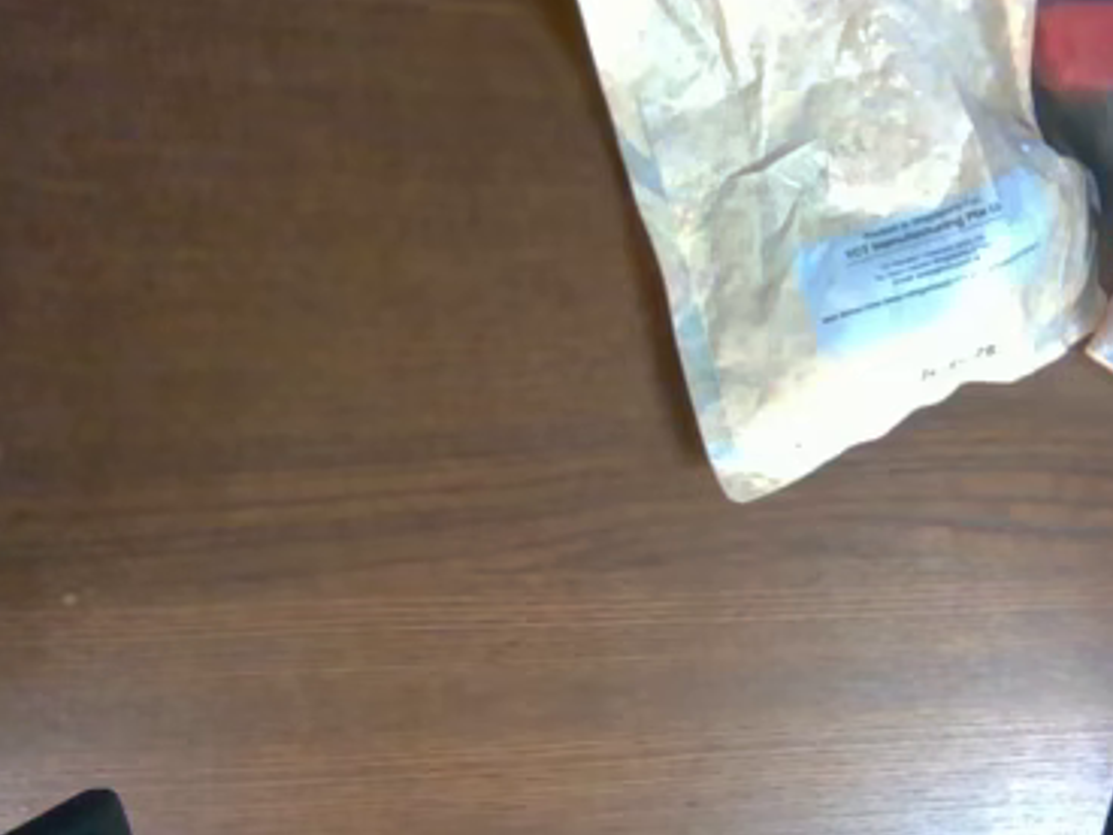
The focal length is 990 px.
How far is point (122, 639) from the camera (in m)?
0.290
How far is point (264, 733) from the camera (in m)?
0.298
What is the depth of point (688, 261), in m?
0.297
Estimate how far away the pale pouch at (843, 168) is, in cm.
30.8
